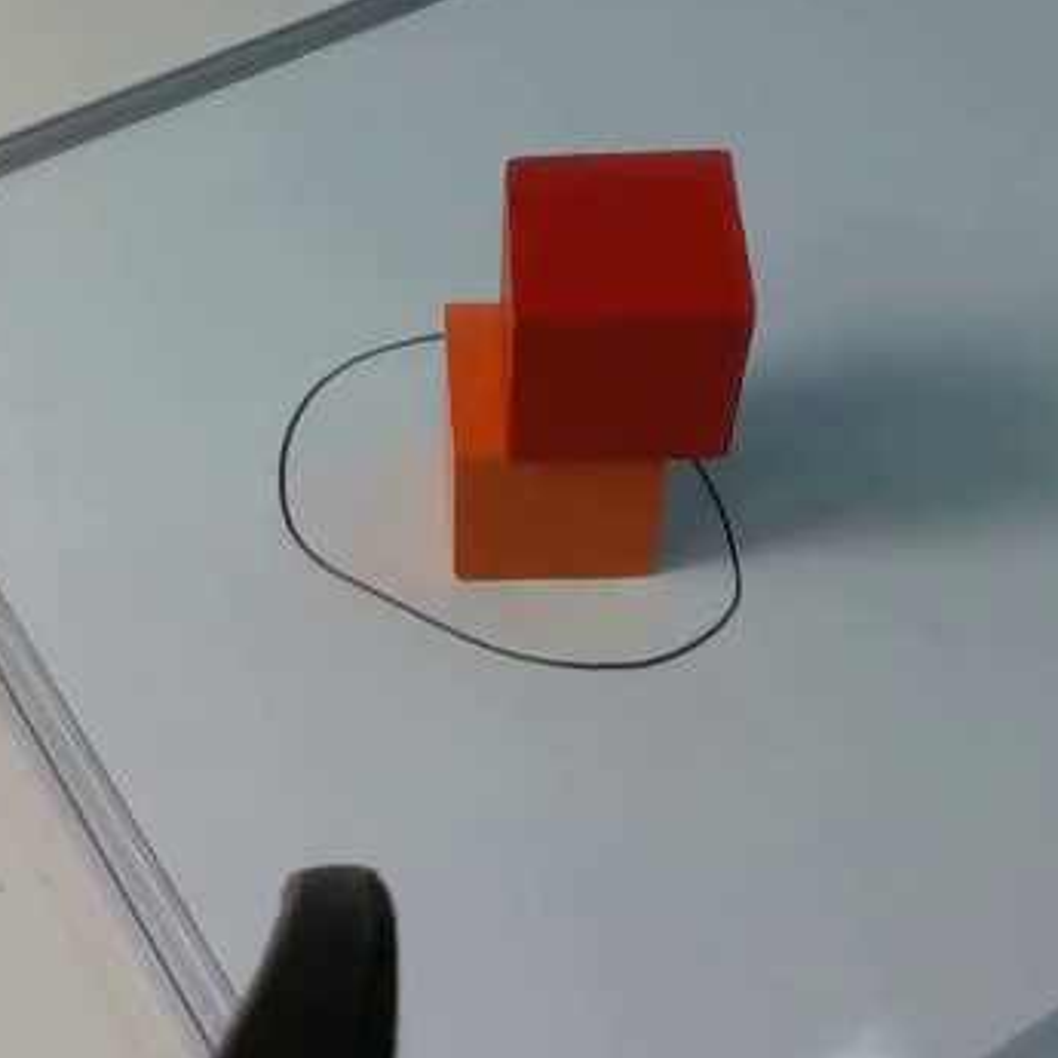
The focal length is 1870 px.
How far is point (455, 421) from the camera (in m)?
0.438
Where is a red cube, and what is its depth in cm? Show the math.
Position in the image: (627, 280)
Edges: (628, 154), (628, 458)
Apparent size = 458 − 154 = 304 px
True size ≈ 6.7 cm
Distance from the camera = focal length × true size ÷ apparent size = 1870 × 6.7 ÷ 304 = 41.2 cm
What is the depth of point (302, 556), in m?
0.476
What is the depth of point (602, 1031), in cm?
39.2
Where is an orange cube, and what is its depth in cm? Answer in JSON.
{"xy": [532, 519], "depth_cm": 44.9}
